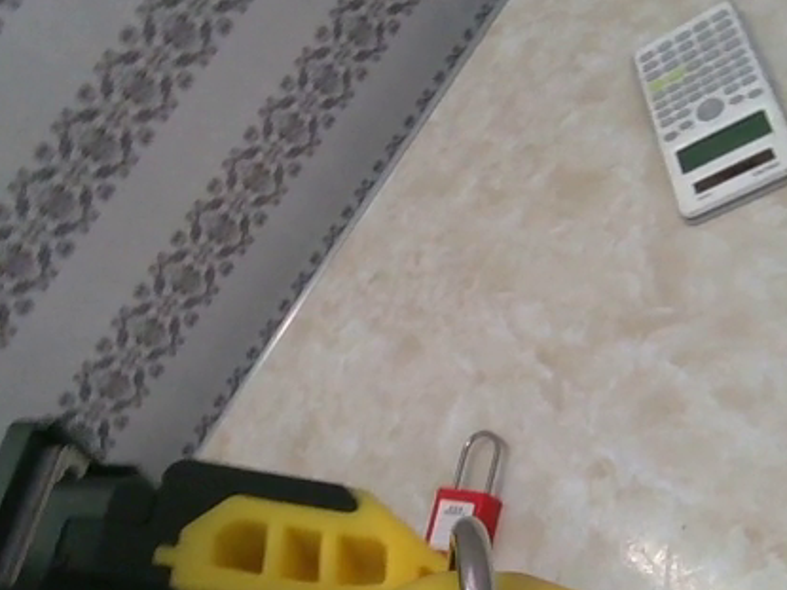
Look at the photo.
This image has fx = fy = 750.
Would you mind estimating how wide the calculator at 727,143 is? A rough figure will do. 8 centimeters.
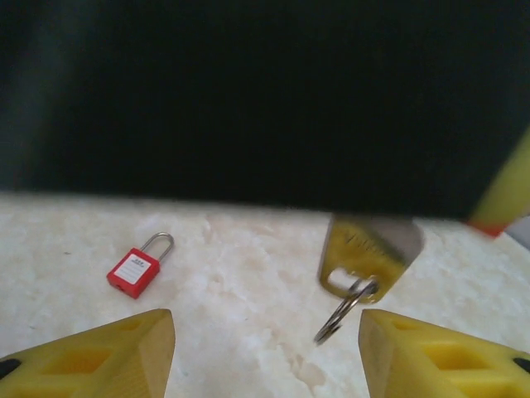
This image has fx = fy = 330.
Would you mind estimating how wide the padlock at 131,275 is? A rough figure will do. 4 centimeters.
